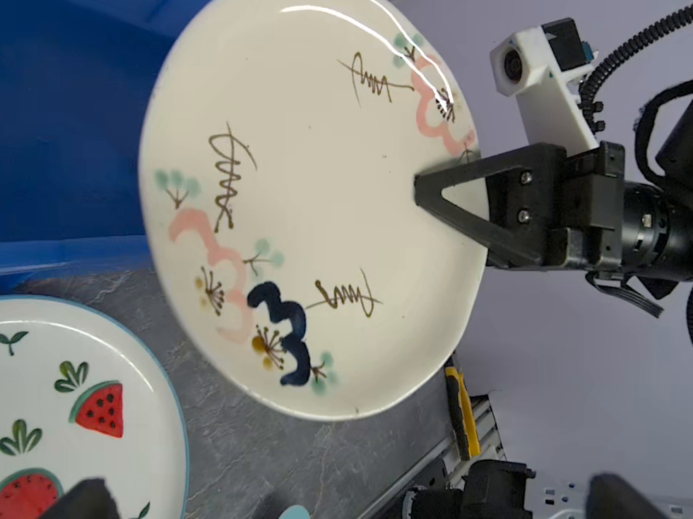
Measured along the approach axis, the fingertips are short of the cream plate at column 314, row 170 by 6.4 in.
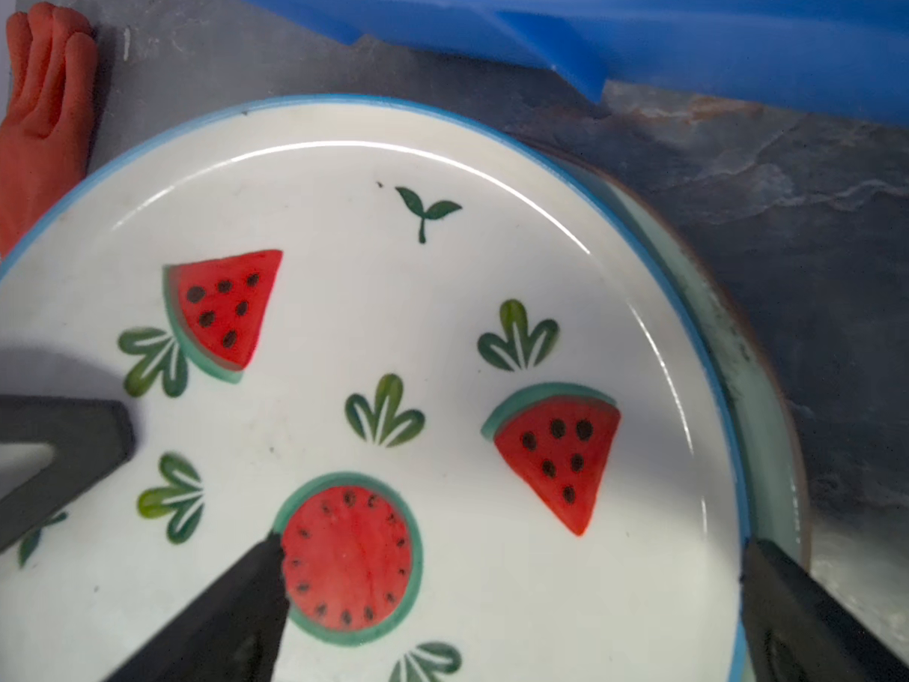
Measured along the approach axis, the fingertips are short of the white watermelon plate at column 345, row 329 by 2.2 in.
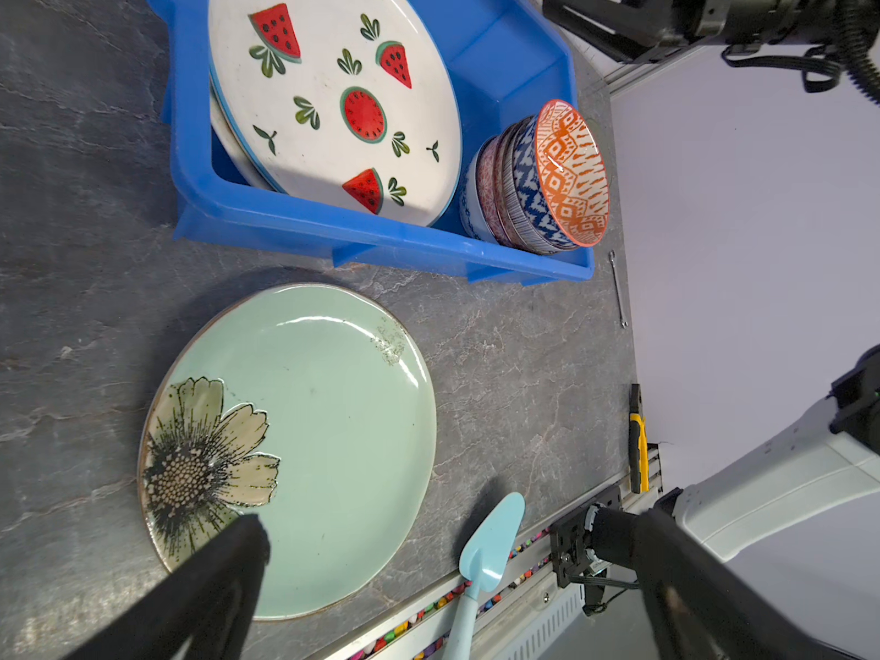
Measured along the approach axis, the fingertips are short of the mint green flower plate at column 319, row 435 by 5.6 in.
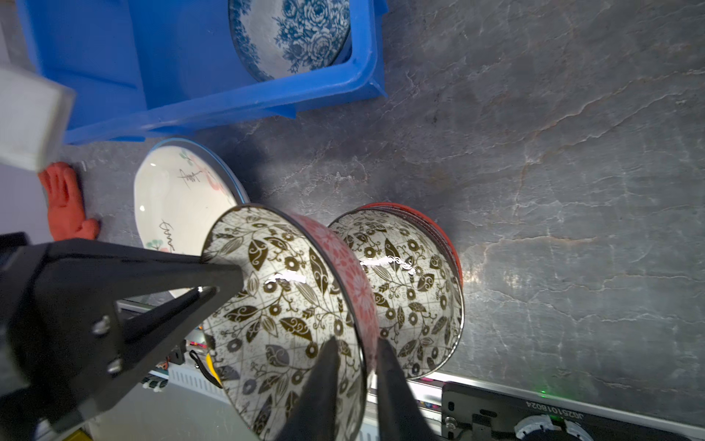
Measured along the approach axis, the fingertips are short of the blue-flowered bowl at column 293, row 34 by 8.8 in.
